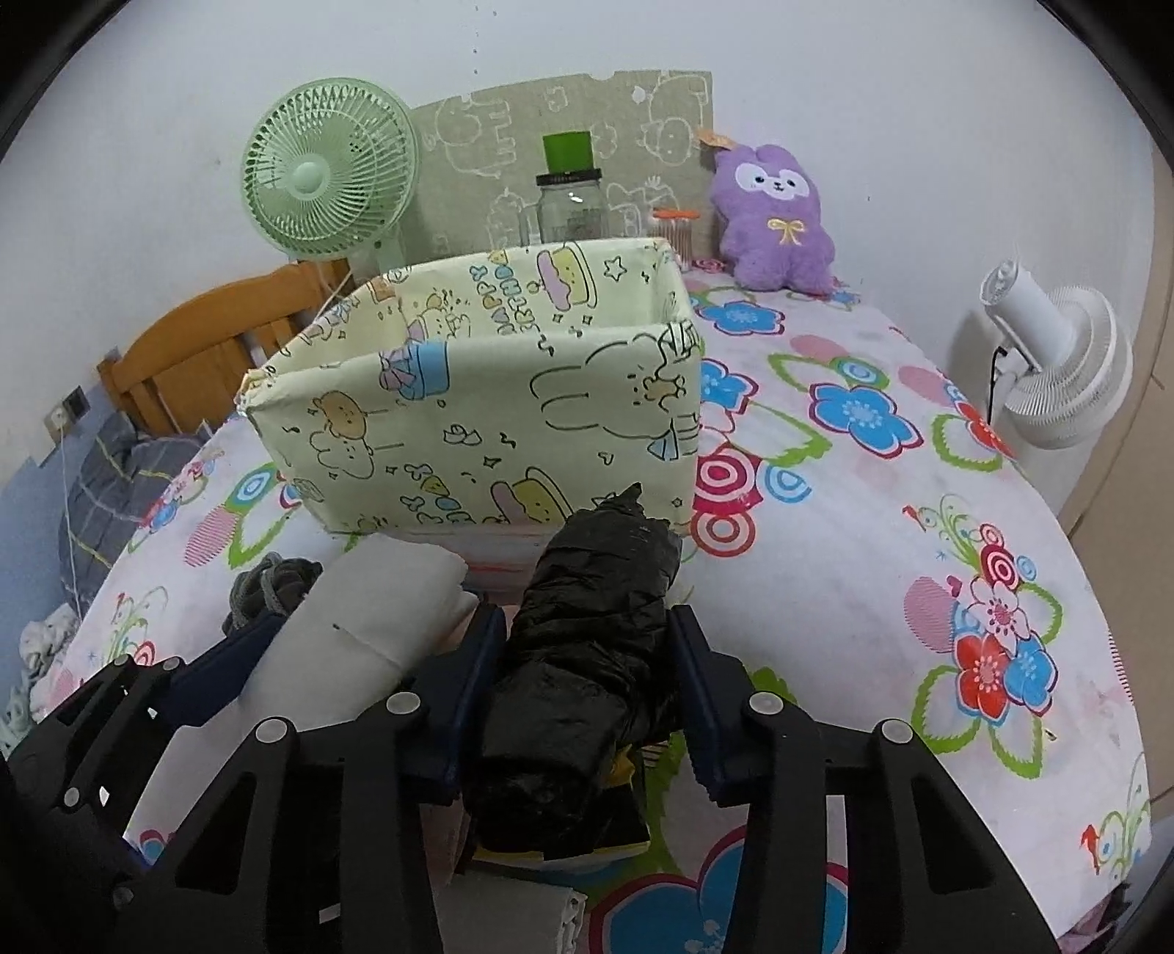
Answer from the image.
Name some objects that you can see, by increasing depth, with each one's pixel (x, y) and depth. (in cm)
1. white cloth bundle: [385, 604]; 11.4 cm
2. purple plush toy: [774, 238]; 39.8 cm
3. glass jar: [571, 205]; 40.3 cm

